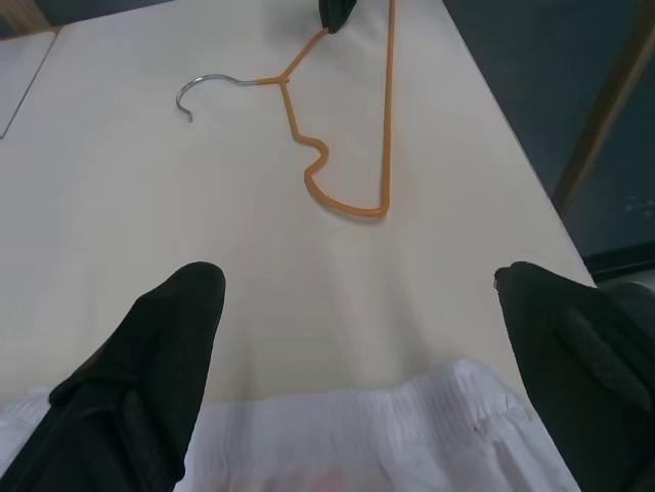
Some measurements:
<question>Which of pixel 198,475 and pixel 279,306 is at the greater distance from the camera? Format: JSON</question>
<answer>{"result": "pixel 279,306"}</answer>
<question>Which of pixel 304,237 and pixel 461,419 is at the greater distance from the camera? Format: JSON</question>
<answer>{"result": "pixel 304,237"}</answer>
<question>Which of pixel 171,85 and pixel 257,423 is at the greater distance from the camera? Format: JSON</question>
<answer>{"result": "pixel 171,85"}</answer>
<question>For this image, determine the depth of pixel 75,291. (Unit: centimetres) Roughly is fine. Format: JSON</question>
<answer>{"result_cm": 24}</answer>
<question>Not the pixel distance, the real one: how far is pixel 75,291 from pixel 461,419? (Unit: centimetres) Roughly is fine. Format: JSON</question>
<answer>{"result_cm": 22}</answer>
